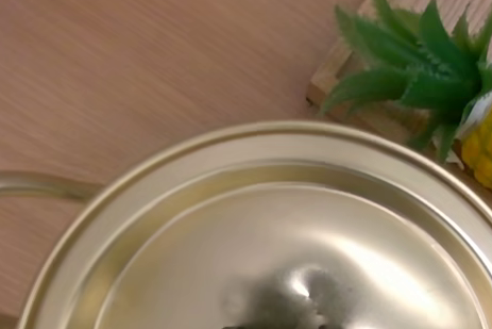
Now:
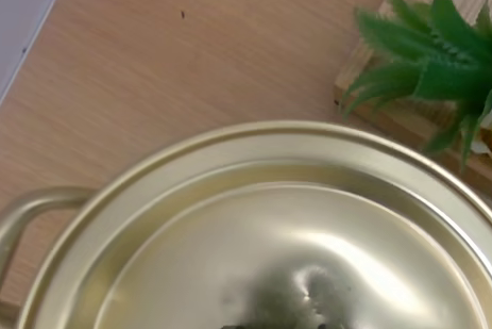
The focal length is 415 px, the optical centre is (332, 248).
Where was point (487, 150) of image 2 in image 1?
[457, 160]
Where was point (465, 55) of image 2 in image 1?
[446, 67]
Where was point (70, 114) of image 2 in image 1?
[9, 85]
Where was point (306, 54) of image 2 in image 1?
[279, 47]
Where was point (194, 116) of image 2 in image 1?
[156, 101]
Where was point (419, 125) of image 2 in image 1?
[391, 129]
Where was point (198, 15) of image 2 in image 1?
out of view
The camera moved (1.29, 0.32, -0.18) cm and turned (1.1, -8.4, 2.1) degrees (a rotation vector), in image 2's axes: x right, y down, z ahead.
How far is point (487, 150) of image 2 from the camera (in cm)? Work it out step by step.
In image 1: (457, 160)
Lens distortion: small
With the camera's turn undone = (457, 160) rotated by (-1.1, 8.4, -2.1) degrees = (523, 158)
Parallax in x = 523 − 487 = 36 px
Pixels from centre = 523 − 332 = 191 px
Depth = (focal length × move right − pixels from centre × move ahead) / parallax = (415 × 1.29 − 191 × (-0.18)) / 36 = (535.35 − (-34.38)) / 36 = 569.73 / 36 = 15.8 cm
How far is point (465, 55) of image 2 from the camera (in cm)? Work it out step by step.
In image 1: (446, 67)
Lens distortion: small
With the camera's turn undone = (446, 67) rotated by (-1.1, 8.4, -2.1) degrees = (506, 62)
Parallax in x = 506 − 465 = 41 px
Pixels from centre = 506 − 332 = 174 px
Depth = (focal length × move right − pixels from centre × move ahead) / parallax = (415 × 1.29 − 174 × (-0.18)) / 41 = (535.35 − (-31.32)) / 41 = 566.67 / 41 = 13.8 cm
